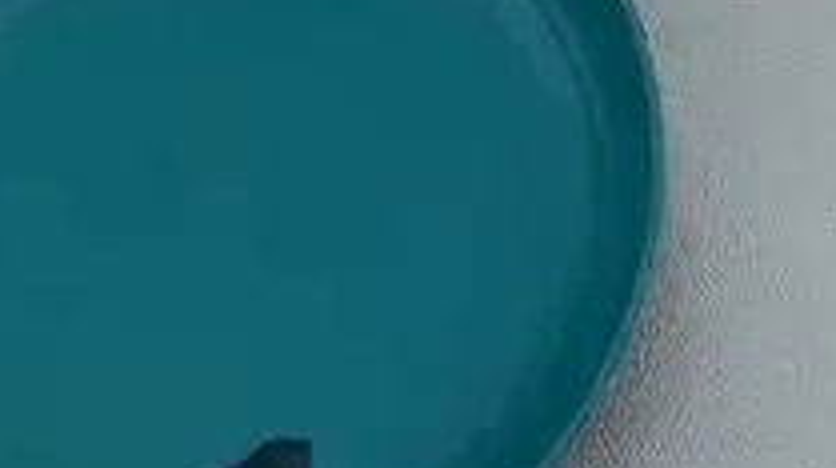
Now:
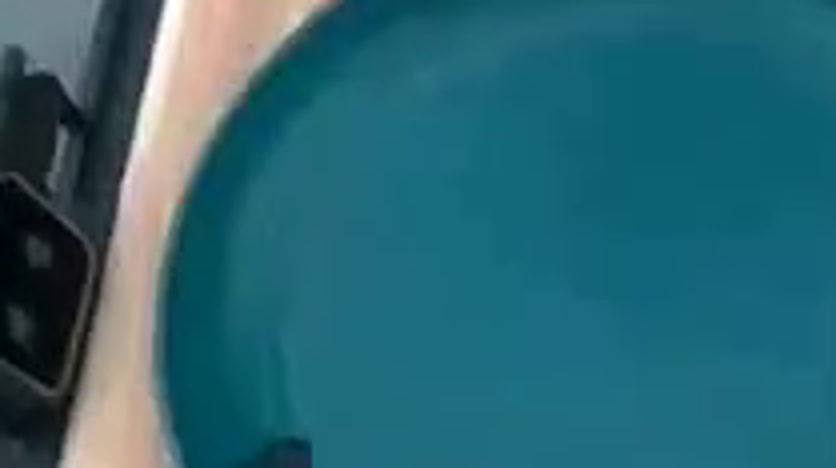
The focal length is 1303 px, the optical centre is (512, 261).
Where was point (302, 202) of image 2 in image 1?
out of view
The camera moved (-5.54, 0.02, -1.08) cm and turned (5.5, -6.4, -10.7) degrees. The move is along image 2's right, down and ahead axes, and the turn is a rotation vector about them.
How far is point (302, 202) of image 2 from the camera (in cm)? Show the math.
In image 1: out of view, so can't triangulate
Depth by eye ≈ 31.7 cm
